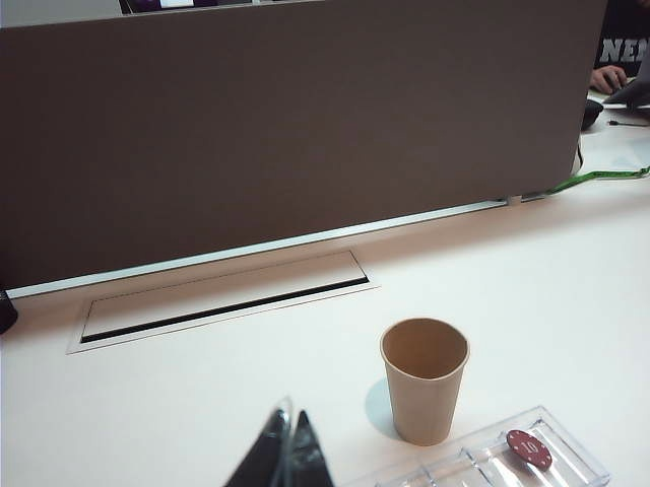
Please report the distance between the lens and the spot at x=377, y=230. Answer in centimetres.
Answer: About 75.9 cm from the camera.
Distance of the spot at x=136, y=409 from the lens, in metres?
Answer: Roughly 0.464 m from the viewpoint.
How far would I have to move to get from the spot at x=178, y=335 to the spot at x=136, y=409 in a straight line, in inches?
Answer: roughly 4.4 in
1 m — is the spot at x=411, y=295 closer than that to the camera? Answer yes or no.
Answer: Yes
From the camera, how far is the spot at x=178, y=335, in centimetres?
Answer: That's 56.0 cm.
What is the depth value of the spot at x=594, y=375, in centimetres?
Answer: Close to 46.4 cm.
